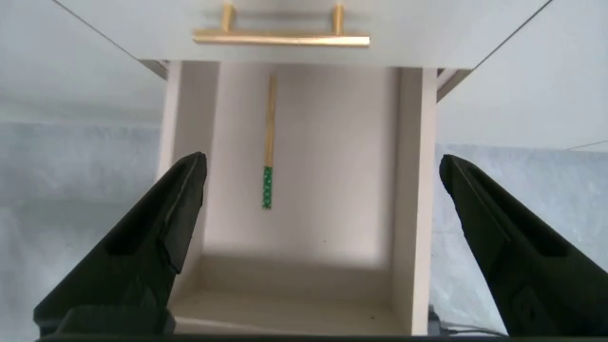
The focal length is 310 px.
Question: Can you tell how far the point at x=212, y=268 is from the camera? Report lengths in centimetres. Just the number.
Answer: 52.9

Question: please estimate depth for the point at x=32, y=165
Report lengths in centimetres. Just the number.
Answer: 99.6

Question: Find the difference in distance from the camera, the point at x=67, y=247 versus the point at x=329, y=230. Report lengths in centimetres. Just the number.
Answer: 45.0

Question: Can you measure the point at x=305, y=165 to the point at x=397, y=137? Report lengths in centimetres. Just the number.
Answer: 16.0

